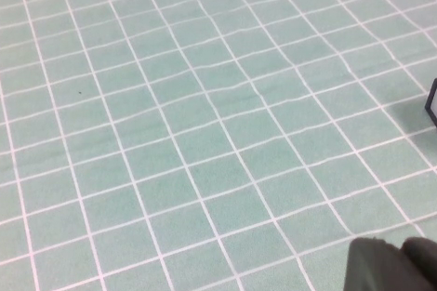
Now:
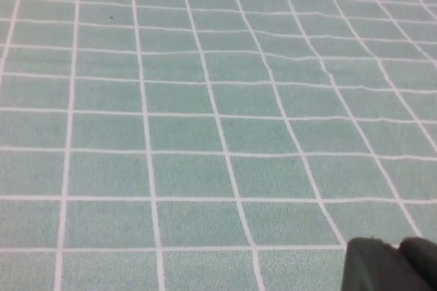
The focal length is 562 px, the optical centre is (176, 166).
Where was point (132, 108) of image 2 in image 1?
[123, 180]
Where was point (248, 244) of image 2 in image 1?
[232, 273]
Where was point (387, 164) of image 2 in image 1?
[315, 170]
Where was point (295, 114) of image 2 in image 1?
[242, 145]
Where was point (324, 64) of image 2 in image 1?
[254, 86]
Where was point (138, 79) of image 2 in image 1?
[119, 150]
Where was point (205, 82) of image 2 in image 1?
[169, 136]
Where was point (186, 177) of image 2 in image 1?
[177, 230]
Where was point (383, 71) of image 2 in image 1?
[301, 77]
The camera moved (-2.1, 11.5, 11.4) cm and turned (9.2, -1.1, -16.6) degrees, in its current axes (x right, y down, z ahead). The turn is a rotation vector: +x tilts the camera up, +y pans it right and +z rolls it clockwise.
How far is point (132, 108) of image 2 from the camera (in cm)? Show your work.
Match in image 1: (123, 180)
Lens distortion: small
Without the rotation = (123, 180) rotated by (-9.2, 1.1, 16.6) degrees = (118, 256)
Disparity in y = 256 - 108 = 148 px
Pixels from centre = 256 - 166 = 90 px
Depth = (focal length × move down - pixels from centre × move ahead) / disparity = (562 × 11.5 - 90 × 11.4) / 148 = (6463 - 1026) / 148 = 5437 / 148 = 36.7 cm
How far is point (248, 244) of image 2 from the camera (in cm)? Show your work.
Match in image 1: (232, 273)
Lens distortion: small
Without the rotation = (232, 273) rotated by (-9.2, 1.1, 16.6) degrees = (198, 383)
Disparity in y = 383 - 244 = 139 px
Pixels from centre = 383 - 166 = 217 px
Depth = (focal length × move down - pixels from centre × move ahead) / disparity = (562 × 11.5 - 217 × 11.4) / 139 = (6463 - 2473.8) / 139 = 3989.2 / 139 = 28.7 cm
